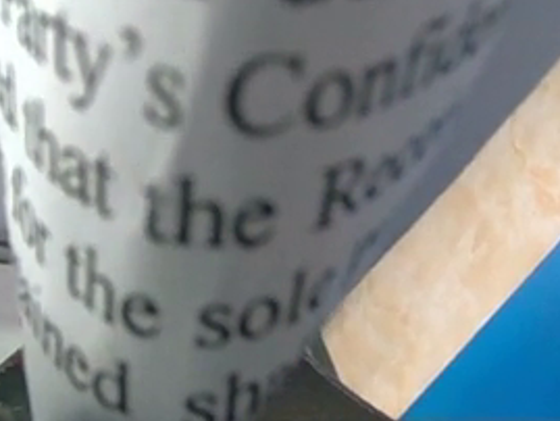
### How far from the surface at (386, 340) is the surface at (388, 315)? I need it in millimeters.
Just about 15 millimeters.

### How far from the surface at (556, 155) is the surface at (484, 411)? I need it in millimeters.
Just about 138 millimeters.

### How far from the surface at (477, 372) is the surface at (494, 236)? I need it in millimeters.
Just about 73 millimeters.

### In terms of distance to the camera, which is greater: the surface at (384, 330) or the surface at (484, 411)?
That's the surface at (384, 330).

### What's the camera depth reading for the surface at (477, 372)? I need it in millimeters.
About 495 millimeters from the camera.

